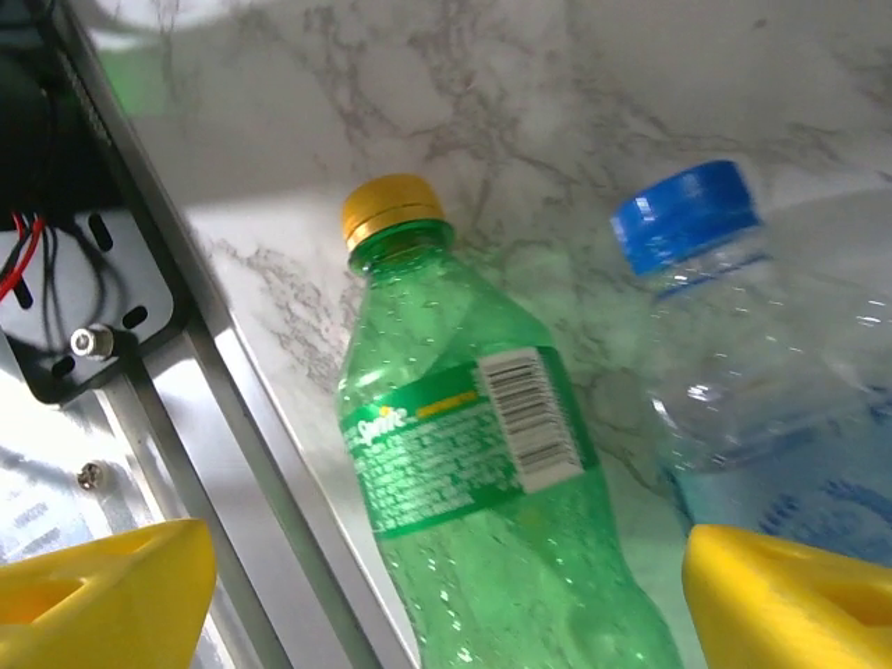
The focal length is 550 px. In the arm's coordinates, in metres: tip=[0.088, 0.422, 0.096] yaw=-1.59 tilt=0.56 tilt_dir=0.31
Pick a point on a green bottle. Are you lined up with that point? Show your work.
Green bottle: at (478, 470)
Spot straight below the gripper: (472, 519)
Error right in the picture ≈ 0.001 m
Error up in the picture ≈ 0.010 m
Picture right, in the arm's axes = (cos(yaw), sin(yaw)) = (cos(-1.59), sin(-1.59)) = (-0.019, -1.000)
Picture up, in the arm's axes = (-sin(yaw), cos(yaw)) = (1.000, -0.019)
Move = error right * picture right + error up * picture up = 0.001 * (-0.019, -1.000) + 0.010 * (1.000, -0.019) = (0.010, -0.001) m
Goal = tip + move = (0.088, 0.422) + (0.010, -0.001) = (0.098, 0.421) m
Length of the move = sqrt(0.010^2 + (-0.001)^2) = 0.010 m
Lined up (within 0.02 m)? 0.010 < 0.02, so yes
